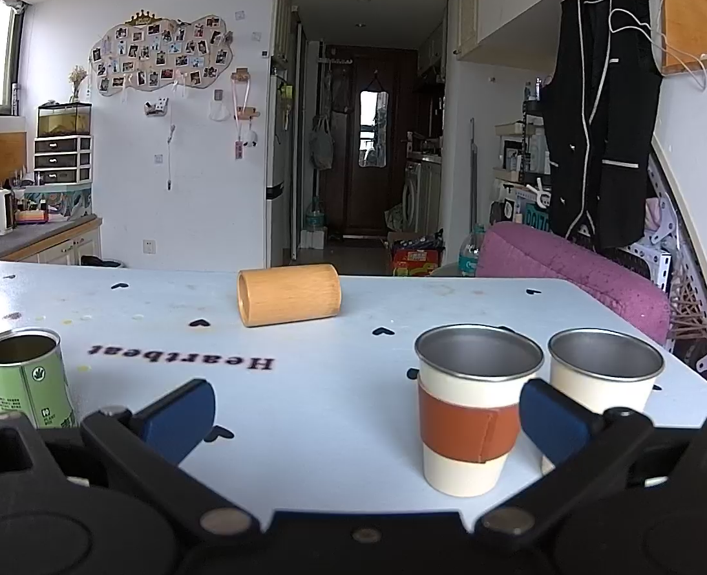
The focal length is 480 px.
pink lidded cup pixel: Not visible
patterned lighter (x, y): Not in view
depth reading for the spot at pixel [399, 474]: 33 cm
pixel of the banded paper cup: [470, 412]
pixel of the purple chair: [574, 271]
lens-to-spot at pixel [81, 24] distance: 224 cm
